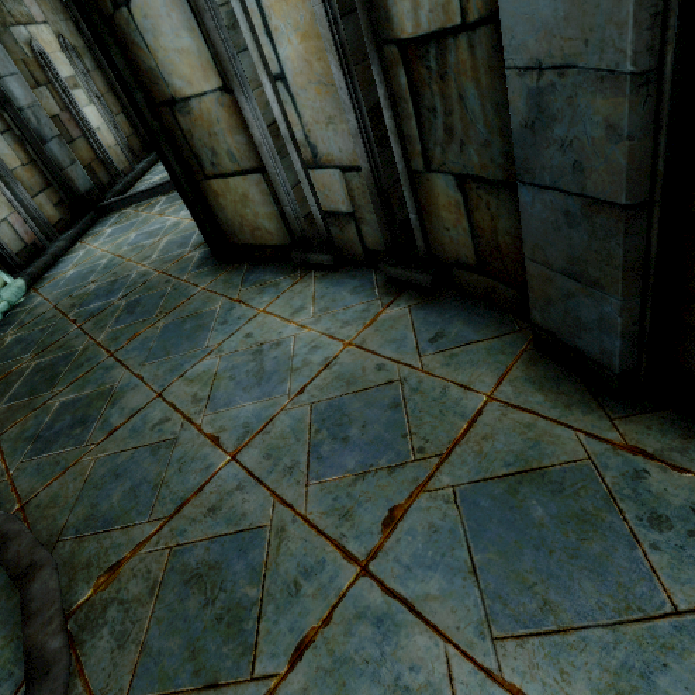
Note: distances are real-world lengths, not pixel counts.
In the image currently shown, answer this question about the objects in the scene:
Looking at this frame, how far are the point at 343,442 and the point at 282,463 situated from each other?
322 millimetres

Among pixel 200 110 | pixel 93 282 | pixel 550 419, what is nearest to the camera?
pixel 550 419

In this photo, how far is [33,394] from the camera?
352 cm

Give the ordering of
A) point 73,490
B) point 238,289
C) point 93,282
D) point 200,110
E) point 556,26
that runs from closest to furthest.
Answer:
point 556,26 < point 73,490 < point 200,110 < point 238,289 < point 93,282

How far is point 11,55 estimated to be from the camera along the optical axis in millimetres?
6491

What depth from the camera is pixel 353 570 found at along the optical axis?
176cm

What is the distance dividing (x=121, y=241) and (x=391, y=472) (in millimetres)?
5441

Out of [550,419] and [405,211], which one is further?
[405,211]

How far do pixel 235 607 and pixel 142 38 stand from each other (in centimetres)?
350

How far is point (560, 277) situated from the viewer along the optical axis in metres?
1.82

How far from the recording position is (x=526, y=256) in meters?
1.94

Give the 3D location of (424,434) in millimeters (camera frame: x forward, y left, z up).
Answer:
(2117, -348, -391)

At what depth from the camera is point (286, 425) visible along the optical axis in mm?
2426

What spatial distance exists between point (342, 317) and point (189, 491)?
54.8 inches

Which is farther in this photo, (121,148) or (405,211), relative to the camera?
(121,148)

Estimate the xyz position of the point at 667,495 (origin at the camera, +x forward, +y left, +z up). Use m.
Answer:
(1.63, -1.10, -0.50)

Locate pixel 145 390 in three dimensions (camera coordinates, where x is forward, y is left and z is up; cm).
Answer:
(308, 139, -29)

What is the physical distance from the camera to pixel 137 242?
565cm

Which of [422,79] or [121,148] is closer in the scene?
[422,79]

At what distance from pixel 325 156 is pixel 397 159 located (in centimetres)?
65

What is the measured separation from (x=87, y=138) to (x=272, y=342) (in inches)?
293

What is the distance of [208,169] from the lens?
11.6 feet

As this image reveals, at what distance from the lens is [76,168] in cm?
709
